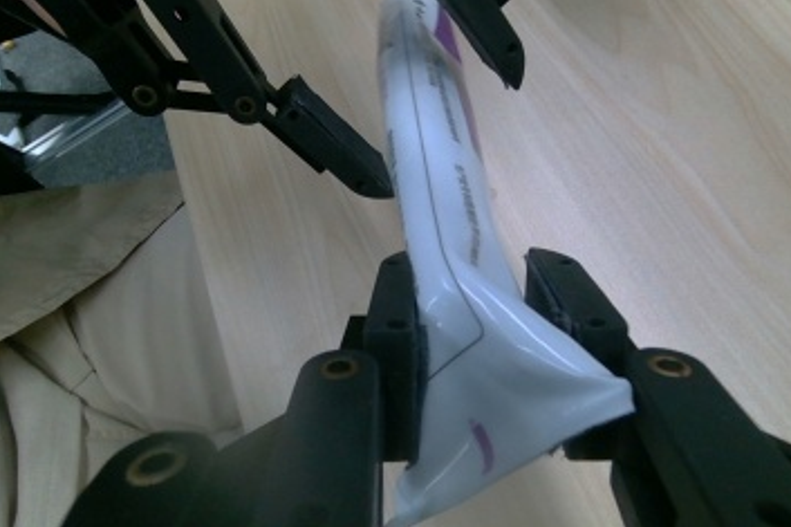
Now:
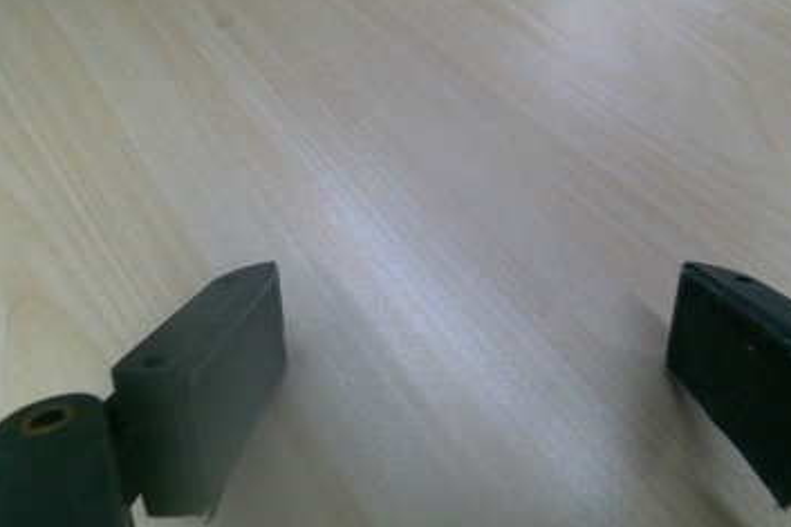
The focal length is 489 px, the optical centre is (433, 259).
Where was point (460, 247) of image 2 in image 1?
hidden
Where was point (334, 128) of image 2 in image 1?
hidden
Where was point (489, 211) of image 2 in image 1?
hidden
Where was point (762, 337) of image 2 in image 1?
on the gripper
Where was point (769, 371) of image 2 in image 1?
on the gripper
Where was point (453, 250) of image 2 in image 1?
hidden
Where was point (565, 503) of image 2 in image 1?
out of view
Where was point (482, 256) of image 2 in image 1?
hidden
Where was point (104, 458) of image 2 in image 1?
on the gripper
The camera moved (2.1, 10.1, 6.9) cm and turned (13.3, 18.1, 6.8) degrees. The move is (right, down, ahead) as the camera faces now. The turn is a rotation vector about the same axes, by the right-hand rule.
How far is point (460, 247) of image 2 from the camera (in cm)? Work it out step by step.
In image 1: hidden, so can't triangulate
Depth ≈ 11.6 cm
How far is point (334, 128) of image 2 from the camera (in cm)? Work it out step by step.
In image 1: hidden, so can't triangulate
Depth ≈ 13.5 cm
